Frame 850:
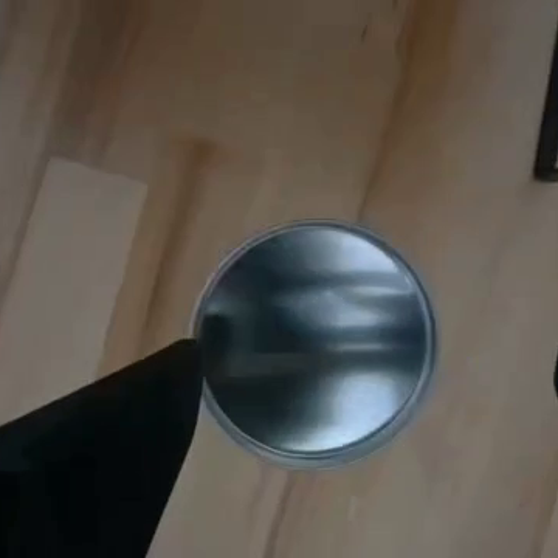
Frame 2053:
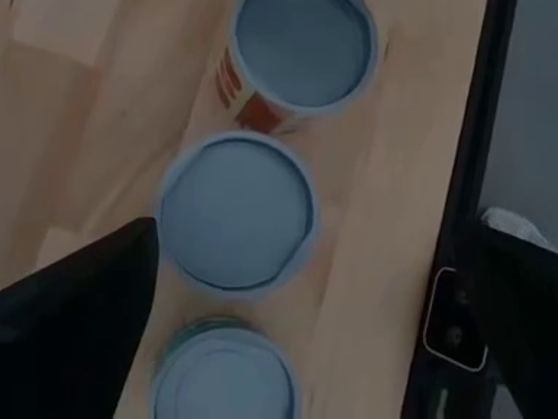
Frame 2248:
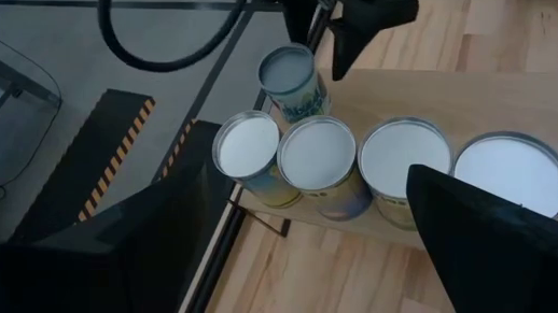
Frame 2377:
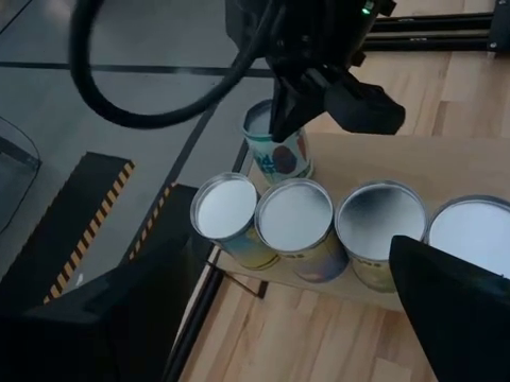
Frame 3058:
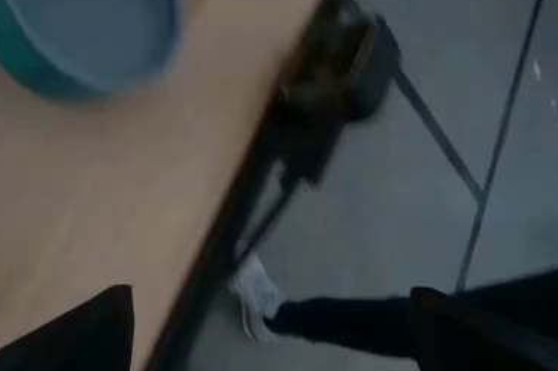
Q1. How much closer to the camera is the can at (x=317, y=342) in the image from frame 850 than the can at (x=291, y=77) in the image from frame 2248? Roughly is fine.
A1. 226 mm.

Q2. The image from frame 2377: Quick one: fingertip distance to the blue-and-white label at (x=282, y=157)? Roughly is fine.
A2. About 263 mm.

